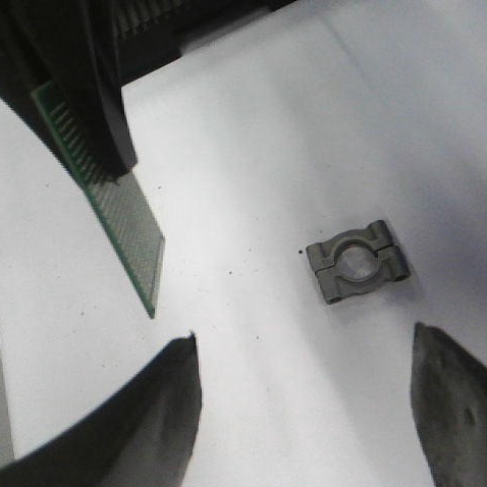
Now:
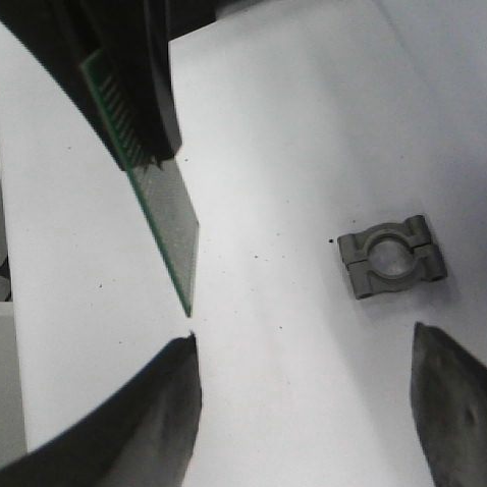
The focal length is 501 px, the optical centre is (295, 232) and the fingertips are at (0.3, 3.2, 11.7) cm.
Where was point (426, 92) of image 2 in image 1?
[380, 106]
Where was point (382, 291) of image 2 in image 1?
[351, 295]
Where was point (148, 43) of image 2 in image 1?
[93, 66]
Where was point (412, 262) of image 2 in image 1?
[376, 264]
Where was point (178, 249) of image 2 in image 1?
[140, 259]
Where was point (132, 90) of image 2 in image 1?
[85, 114]
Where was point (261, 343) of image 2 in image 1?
[240, 354]
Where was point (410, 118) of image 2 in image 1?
[366, 132]
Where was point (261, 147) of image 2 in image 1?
[229, 169]
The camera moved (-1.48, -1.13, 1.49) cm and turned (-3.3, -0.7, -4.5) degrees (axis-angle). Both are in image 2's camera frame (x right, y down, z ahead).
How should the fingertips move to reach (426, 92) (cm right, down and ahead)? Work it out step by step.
In image 1: (380, 106)
Lens distortion: small
Without the rotation = (380, 106) rotated by (3.3, 0.7, 4.5) degrees = (399, 82)
Parallax in x = 399 - 426 = -27 px
Pixels from centre = 399 - 295 = 104 px
Depth = (focal length × move right - pixels from centre × move ahead) / parallax = (501 × (-1.48) - 104 × 1.49) / (-27) = (-741.48 - 154.96) / (-27) = -896.44 / (-27) = 33.2 cm
Right of the camera = (x - centre x) × depth / focal length = (426 - 295) × 33.2 / 501 = 8.7 cm
Down from the camera = (y - centre y) × depth / focal length = (92 - 232) × 33.2 / 501 = -9.3 cm
Offset = (right, down, depth) - fingertips = (8.7, -9.3, 33.2) - (0.3, 3.2, 11.7) = (8.4, -12.5, 21.5) cm
Would the fingertips close on that exact spot? no
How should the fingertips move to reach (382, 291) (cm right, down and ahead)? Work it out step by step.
In image 1: (351, 295)
Lens distortion: small
Without the rotation = (351, 295) rotated by (3.3, 0.7, 4.5) degrees = (353, 270)
Parallax in x = 353 - 382 = -29 px
Pixels from centre = 353 - 295 = 58 px
Depth = (focal length × move right - pixels from centre × move ahead) / parallax = (501 × (-1.48) - 58 × 1.49) / (-29) = (-741.48 - 86.42) / (-29) = -827.9 / (-29) = 28.5 cm
Right of the camera = (x - centre x) × depth / focal length = (382 - 295) × 28.5 / 501 = 4.9 cm
Down from the camera = (y - centre y) × depth / focal length = (291 - 232) × 28.5 / 501 = 3.4 cm
Offset = (right, down, depth) - fingertips = (4.9, 3.4, 28.5) - (0.3, 3.2, 11.7) = (4.6, 0.2, 16.8) cm
Would the fingertips close on that exact spot? no
